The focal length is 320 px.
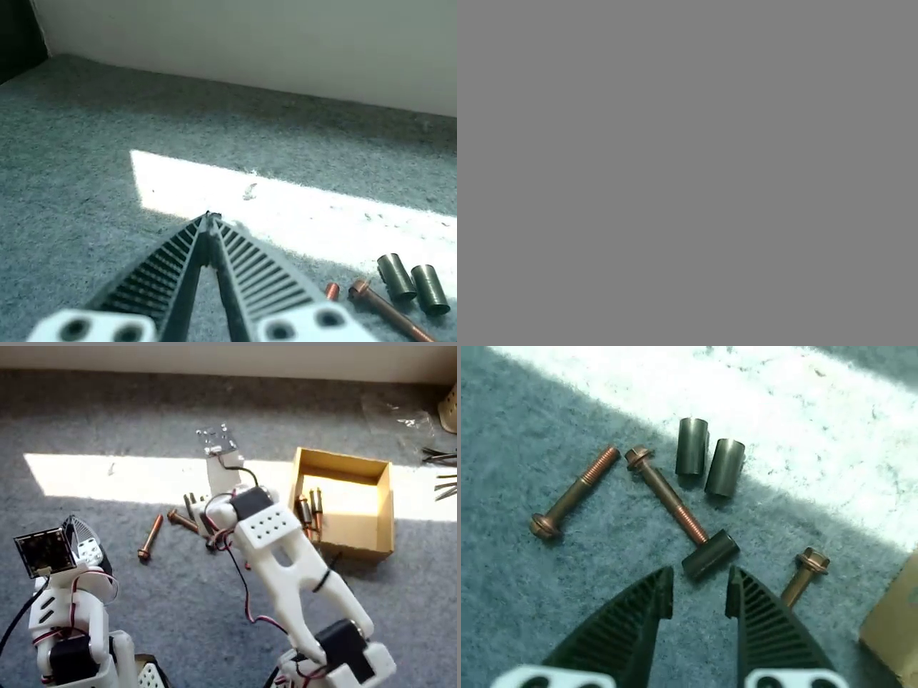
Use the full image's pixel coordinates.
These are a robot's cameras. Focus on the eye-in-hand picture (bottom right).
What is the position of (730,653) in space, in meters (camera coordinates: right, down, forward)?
(0.022, 0.088, 0.208)

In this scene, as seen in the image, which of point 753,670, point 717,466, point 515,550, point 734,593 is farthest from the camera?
point 515,550

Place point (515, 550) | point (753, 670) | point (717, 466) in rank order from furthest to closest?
point (515, 550) > point (717, 466) > point (753, 670)

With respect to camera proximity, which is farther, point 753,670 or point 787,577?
point 787,577

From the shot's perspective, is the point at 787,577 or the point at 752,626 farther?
the point at 787,577

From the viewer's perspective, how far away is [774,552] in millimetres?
205

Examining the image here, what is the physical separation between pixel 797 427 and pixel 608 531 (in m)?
0.139

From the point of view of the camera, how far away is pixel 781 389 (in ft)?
0.673

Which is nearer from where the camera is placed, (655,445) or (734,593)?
(734,593)

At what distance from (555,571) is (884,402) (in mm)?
237

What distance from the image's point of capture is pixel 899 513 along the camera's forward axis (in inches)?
7.83

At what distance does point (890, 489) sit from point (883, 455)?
0.022 m

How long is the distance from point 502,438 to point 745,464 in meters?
0.164

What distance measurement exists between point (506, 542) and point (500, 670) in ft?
0.290

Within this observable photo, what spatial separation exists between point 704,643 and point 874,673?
0.352ft

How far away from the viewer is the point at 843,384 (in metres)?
0.202

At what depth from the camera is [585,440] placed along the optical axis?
0.705 feet

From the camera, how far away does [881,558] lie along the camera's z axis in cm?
20.0

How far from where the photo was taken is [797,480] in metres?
0.204

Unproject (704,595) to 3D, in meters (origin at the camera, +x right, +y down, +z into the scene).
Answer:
(0.004, 0.051, 0.209)

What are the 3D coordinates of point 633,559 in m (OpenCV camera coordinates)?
(-0.042, 0.028, 0.212)

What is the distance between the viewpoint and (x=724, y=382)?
20.8 centimetres

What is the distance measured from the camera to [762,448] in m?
0.205
